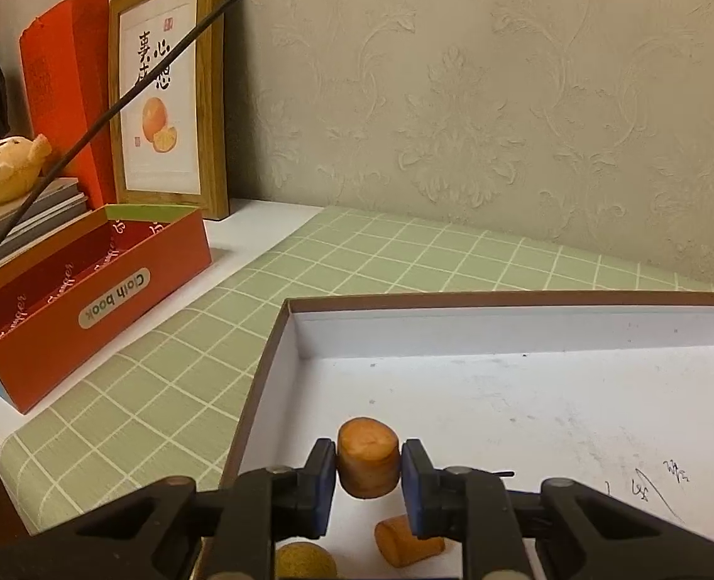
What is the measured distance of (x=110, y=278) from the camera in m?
0.34

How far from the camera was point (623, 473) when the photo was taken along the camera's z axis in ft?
0.64

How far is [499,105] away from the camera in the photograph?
41.5 centimetres

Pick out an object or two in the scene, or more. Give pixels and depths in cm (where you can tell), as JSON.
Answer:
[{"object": "small round fruit", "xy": [306, 562], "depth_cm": 15.3}, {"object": "short chunk", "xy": [403, 538]}, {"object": "carton", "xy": [73, 303], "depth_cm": 30.5}, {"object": "tablecloth", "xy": [395, 252], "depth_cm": 41.9}, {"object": "shallow box", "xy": [519, 325], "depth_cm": 27.6}]

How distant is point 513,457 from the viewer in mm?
216

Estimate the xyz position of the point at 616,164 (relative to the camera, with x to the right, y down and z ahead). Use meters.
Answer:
(0.240, -0.123, 0.378)

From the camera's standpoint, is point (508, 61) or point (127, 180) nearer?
point (508, 61)

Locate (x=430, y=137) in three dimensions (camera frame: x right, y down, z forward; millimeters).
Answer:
(75, -161, 468)

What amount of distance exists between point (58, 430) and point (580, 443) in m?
0.32

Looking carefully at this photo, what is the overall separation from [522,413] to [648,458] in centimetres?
7.7

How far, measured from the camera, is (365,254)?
420 mm

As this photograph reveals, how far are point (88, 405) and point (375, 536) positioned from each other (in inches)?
8.48

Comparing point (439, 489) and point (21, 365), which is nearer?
point (439, 489)

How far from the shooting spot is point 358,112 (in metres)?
0.50

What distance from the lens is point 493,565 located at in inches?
2.37

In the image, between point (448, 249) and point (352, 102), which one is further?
point (352, 102)

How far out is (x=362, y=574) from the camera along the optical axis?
16.8 centimetres

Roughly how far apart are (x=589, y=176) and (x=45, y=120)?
32.86 inches
